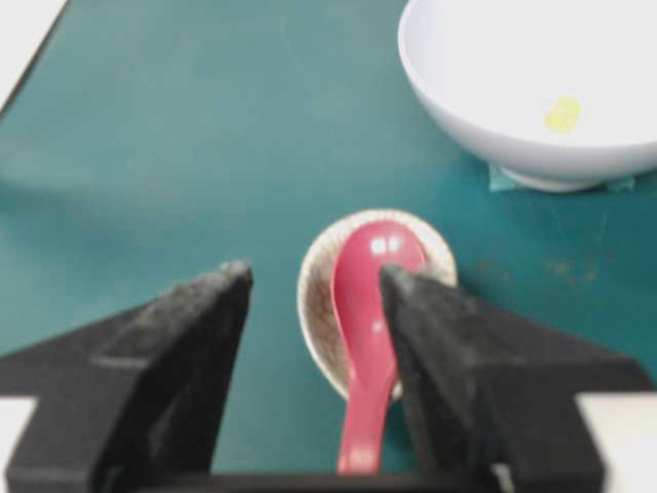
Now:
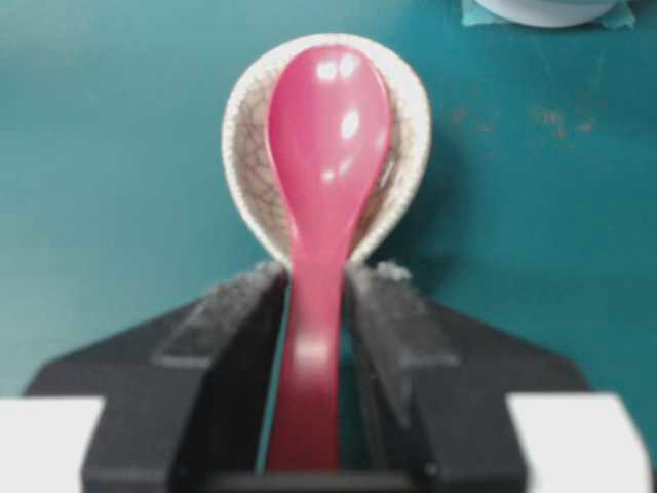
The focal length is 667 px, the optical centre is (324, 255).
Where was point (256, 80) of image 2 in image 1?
[323, 248]
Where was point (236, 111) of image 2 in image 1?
[308, 273]
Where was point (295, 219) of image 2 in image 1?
[351, 359]
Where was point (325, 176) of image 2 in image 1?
[375, 325]
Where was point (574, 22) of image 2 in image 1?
[581, 188]
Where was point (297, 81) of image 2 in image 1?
[355, 251]
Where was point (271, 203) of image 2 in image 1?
[334, 342]
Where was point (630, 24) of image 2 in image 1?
[630, 186]
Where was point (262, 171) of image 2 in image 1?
[327, 317]
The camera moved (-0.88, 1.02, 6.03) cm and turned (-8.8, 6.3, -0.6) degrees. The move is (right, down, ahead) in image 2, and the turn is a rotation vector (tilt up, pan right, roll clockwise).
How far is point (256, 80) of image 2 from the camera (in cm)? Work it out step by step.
Match in image 1: (323, 248)
Lens distortion: small
Corrected for the turn = (323, 248) rotated by (8.8, -6.3, 0.6) degrees = (249, 144)
Shift in y = 144 − 80 = 64 px
Pixels from centre = 144 − 255 = -111 px
Depth = (focal length × move down − pixels from centre × move ahead) ÷ shift = (667 × 1.02 − (-111) × 6.03) ÷ 64 = (680.34 − (-669.33)) ÷ 64 = 1349.67 ÷ 64 = 21.1 cm
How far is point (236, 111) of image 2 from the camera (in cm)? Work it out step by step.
Match in image 1: (308, 273)
Lens distortion: small
Corrected for the turn = (308, 273) rotated by (8.8, -6.3, 0.6) degrees = (234, 169)
Shift in y = 169 − 111 = 58 px
Pixels from centre = 169 − 255 = -86 px
Depth = (focal length × move down − pixels from centre × move ahead) ÷ shift = (667 × 1.02 − (-86) × 6.03) ÷ 58 = (680.34 − (-518.58)) ÷ 58 = 1198.92 ÷ 58 = 20.7 cm
